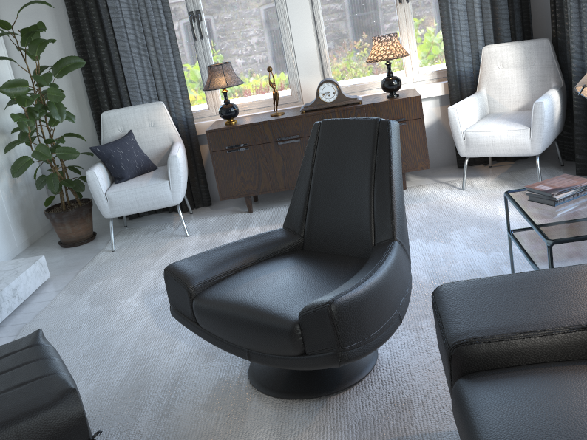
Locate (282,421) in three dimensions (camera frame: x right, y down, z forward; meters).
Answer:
(-0.03, 0.64, 2.12)

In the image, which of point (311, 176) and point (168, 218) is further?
point (168, 218)

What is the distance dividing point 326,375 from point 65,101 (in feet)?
11.0

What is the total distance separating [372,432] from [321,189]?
0.93 meters

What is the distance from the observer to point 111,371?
2.64 metres

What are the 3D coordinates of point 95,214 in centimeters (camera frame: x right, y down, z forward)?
(-150, -4, 500)

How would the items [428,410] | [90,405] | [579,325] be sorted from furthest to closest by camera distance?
[90,405] > [428,410] > [579,325]

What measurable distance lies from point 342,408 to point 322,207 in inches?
30.0

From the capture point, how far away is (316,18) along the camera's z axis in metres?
4.43

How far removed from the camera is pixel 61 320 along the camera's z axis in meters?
3.21

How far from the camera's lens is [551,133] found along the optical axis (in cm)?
377

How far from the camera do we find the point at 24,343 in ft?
7.02

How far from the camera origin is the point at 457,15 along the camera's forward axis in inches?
167

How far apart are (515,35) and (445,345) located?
319 cm

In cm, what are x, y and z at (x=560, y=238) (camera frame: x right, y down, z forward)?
(84, 6, 206)

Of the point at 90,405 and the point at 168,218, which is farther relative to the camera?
the point at 168,218

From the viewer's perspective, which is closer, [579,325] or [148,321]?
[579,325]

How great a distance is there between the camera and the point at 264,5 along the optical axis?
445 cm

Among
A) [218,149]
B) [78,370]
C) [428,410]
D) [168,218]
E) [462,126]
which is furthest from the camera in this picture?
[168,218]

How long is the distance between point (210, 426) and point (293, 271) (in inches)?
22.9

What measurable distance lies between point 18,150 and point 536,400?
164 inches

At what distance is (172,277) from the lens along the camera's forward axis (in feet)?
7.67

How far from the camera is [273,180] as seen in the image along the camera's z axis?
4.31m
